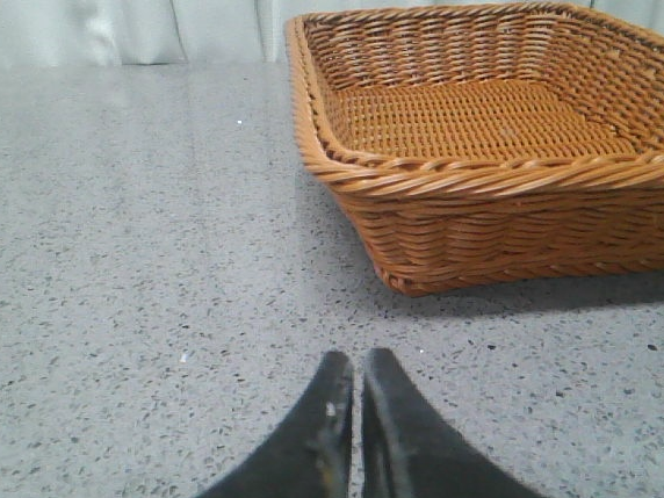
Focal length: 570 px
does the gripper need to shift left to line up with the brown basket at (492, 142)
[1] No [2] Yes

1

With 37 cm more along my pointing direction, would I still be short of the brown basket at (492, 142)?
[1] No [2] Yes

1

